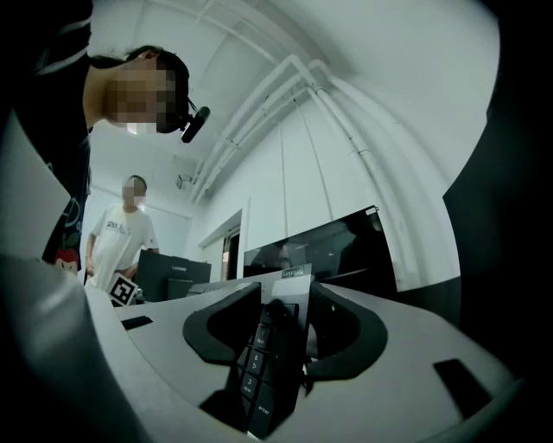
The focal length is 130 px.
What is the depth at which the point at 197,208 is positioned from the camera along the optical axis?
3.003 m

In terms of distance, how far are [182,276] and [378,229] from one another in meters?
1.057

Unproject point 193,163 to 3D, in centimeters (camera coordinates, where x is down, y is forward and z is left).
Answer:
(-157.6, 307.6, 247.1)

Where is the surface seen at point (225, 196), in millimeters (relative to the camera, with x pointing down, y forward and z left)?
(-392, 2058, 957)

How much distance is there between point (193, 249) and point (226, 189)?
5.648ft

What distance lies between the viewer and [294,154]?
999mm

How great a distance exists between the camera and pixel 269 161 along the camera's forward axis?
1.283 meters

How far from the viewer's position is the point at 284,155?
109.8 cm

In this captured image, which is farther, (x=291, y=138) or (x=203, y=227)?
(x=203, y=227)

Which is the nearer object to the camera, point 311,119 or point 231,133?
point 311,119

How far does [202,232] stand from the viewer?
2.672m

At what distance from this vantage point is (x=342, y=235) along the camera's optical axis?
30.7 centimetres

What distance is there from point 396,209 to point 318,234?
292mm

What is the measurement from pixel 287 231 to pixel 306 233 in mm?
412

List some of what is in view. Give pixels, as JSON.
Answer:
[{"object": "keyboard", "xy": [264, 364]}]

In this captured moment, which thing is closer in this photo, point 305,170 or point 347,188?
point 347,188

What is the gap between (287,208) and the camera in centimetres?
86.6

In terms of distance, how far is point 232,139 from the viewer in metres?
1.647
